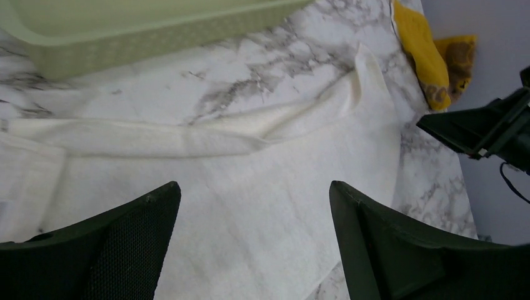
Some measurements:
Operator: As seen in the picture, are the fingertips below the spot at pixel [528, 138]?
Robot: Yes.
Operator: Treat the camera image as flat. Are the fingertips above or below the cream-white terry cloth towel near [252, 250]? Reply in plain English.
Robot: The fingertips appear above the cream-white terry cloth towel near [252, 250] in the camera image.
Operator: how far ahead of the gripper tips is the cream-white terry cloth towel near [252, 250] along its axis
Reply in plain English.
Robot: The approach-axis offset between the TCP and the cream-white terry cloth towel near [252, 250] is 0.028 meters.
